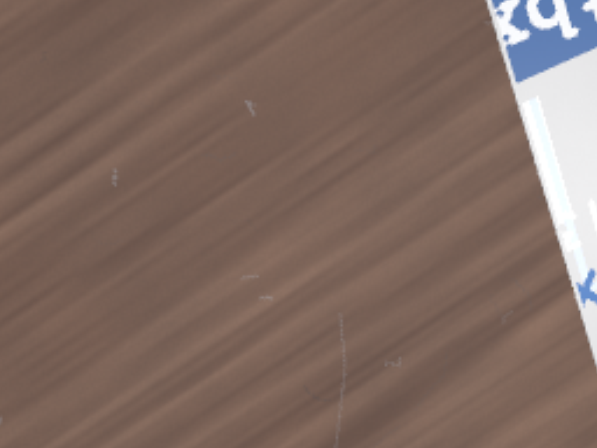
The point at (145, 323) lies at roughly 14 centimetres from the camera.
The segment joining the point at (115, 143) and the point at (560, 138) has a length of 10 centimetres.
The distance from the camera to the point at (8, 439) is 13 centimetres.
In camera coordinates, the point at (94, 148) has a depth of 14 centimetres.
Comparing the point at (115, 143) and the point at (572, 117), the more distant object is the point at (572, 117).
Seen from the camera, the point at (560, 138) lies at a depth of 17 centimetres.
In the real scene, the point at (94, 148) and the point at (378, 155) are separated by 6 centimetres, point to point.
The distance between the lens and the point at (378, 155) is 16 centimetres.
